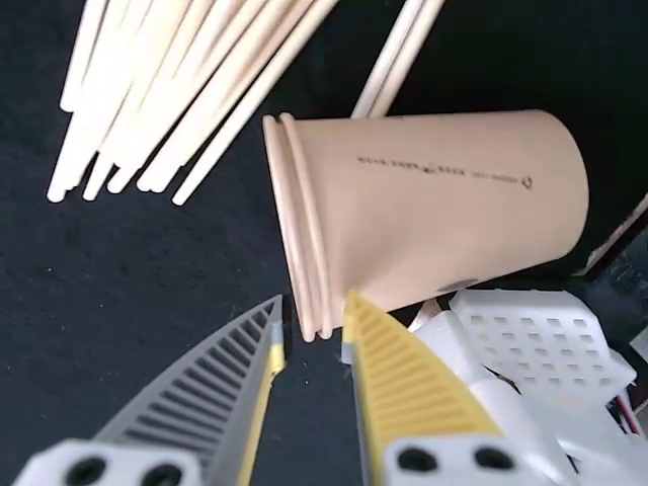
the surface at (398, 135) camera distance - 14.3 cm
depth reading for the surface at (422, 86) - 17.4 cm
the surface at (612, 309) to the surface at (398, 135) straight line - 14.0 cm
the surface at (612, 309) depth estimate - 20.6 cm
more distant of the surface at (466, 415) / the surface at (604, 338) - The surface at (604, 338)
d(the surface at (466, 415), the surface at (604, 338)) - 14.1 cm
